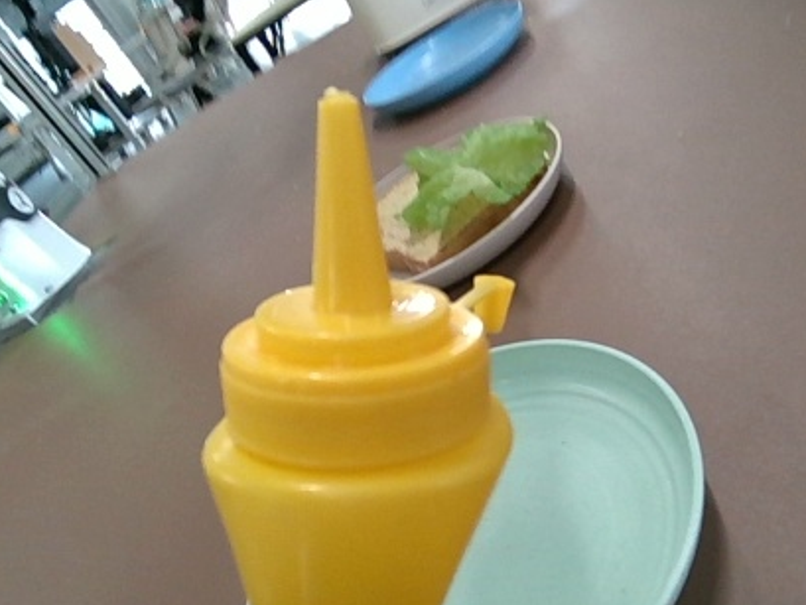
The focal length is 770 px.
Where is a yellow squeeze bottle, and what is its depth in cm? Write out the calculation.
Pixel: (353, 458)
Edges: (213, 431), (479, 517)
Span in pixels = √((479 - 213)² + (517 - 431)²) = 280 px
True span ≈ 3.6 cm
Distance = focal length · true span / span in pixels = 770 · 3.6 / 280 = 9.9 cm
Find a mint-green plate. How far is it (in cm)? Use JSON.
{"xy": [574, 572], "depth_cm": 27.7}
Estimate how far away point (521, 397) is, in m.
0.353
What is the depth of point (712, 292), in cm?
36.0
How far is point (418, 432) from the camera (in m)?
0.091
